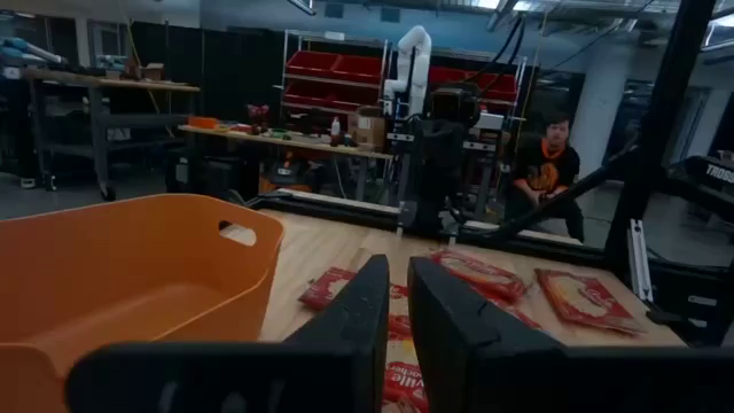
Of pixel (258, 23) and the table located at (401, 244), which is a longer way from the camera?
pixel (258, 23)
